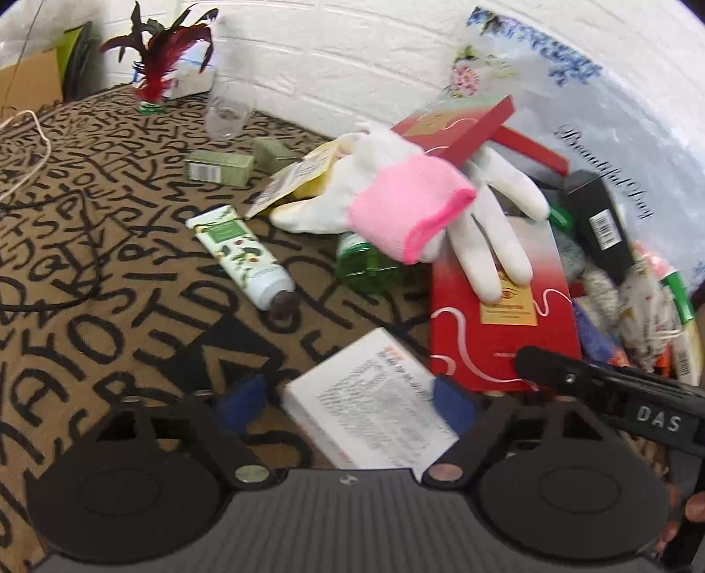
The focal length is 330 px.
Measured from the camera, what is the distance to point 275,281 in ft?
0.585

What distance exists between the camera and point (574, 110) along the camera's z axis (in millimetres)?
254

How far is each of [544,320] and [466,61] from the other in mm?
306

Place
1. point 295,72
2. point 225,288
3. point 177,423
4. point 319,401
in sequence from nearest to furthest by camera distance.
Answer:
point 177,423, point 319,401, point 225,288, point 295,72

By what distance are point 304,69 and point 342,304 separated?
0.367 m

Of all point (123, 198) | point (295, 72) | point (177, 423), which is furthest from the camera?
point (295, 72)

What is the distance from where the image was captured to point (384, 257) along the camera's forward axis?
20.1 cm

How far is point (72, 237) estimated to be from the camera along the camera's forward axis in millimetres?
176

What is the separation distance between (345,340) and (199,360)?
0.082 metres

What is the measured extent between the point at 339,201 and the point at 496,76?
0.266m

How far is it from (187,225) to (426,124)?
207mm

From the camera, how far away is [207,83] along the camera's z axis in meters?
0.435

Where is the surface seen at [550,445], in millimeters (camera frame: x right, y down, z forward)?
(48, 34, 60)

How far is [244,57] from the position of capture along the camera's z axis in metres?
0.396

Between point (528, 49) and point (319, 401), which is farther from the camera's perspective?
point (528, 49)

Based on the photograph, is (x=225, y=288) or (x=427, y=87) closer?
(x=225, y=288)

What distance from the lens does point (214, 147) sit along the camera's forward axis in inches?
12.41

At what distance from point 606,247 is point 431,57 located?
0.952ft

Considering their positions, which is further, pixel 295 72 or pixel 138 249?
pixel 295 72

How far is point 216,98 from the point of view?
1.061 feet

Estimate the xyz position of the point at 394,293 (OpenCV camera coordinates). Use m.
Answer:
(0.032, -0.004, 0.224)

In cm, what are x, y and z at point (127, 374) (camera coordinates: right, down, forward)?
(-10.9, 3.7, 13.2)

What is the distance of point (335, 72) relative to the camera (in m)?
0.360
